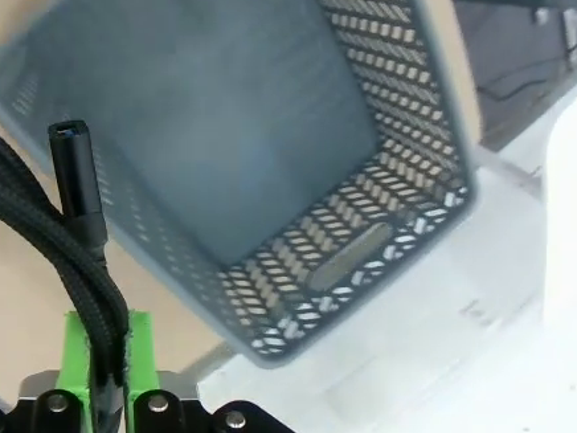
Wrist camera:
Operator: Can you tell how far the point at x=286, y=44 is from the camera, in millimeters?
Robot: 364 millimeters
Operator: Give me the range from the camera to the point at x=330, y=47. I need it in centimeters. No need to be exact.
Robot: 38 centimeters
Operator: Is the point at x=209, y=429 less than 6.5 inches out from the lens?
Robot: yes
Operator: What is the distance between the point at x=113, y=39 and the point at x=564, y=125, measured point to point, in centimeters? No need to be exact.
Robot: 64 centimeters
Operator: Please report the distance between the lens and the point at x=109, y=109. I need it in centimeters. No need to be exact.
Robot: 33 centimeters
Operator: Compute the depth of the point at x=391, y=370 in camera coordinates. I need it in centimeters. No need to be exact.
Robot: 142 centimeters
